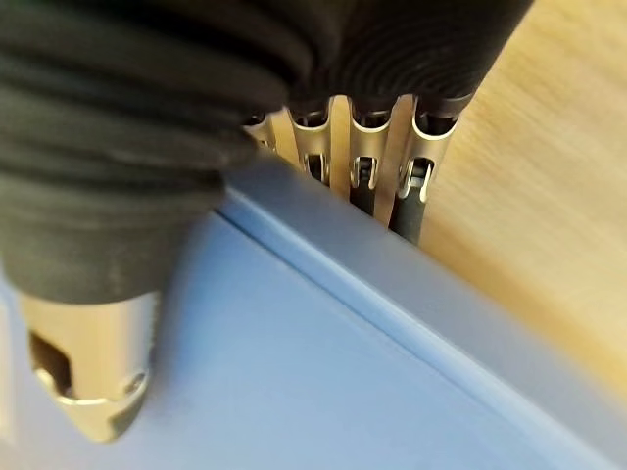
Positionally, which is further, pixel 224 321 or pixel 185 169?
pixel 224 321

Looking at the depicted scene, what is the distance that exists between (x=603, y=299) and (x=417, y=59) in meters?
0.118

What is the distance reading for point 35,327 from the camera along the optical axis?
0.278 feet

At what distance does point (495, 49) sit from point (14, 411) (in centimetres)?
24.7

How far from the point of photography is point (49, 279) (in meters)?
0.074

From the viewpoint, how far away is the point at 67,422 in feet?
0.447

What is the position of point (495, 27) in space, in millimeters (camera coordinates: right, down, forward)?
(39, -44, 60)

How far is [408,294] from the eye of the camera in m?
0.082

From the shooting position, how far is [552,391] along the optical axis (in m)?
0.081

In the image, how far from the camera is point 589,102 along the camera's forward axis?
93mm

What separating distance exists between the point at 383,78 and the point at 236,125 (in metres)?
0.039

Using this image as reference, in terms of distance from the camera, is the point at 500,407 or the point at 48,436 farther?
the point at 48,436

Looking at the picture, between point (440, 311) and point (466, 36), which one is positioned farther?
point (440, 311)

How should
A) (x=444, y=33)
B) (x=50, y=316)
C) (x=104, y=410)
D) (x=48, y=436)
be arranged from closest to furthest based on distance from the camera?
(x=444, y=33) < (x=50, y=316) < (x=104, y=410) < (x=48, y=436)

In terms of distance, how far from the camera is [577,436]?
0.072 metres

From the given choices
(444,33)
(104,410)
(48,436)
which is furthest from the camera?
(48,436)

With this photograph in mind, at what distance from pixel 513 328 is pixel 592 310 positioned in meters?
0.028

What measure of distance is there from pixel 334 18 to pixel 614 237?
0.398 feet

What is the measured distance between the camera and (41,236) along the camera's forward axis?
0.223ft

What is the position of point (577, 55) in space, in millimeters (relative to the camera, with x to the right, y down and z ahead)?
(83, -57, 88)

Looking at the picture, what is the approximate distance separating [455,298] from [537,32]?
84 mm

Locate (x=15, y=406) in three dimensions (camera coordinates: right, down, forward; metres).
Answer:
(-0.144, 0.081, 0.153)

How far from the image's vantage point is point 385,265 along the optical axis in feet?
0.286
